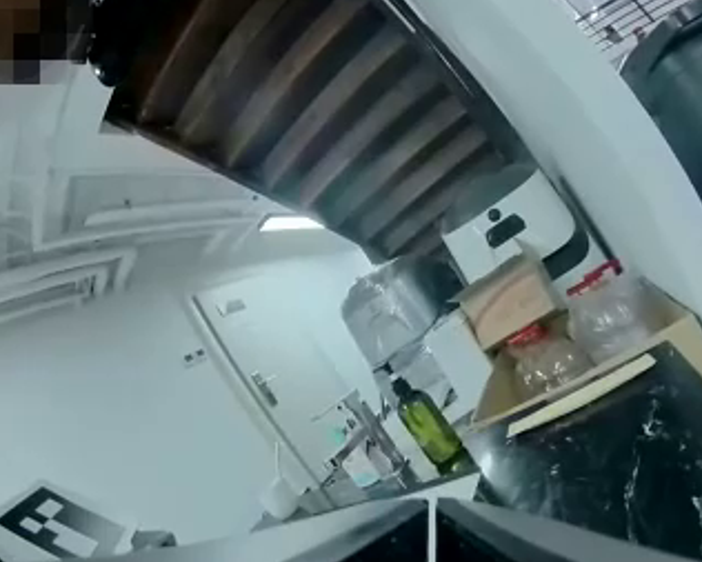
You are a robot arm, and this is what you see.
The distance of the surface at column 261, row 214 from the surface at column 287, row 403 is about one hundred seventy-five centimetres.
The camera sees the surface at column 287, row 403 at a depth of two hundred ninety centimetres.
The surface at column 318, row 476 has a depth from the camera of two hundred sixty-two centimetres.
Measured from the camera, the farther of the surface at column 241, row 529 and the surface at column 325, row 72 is the surface at column 241, row 529.
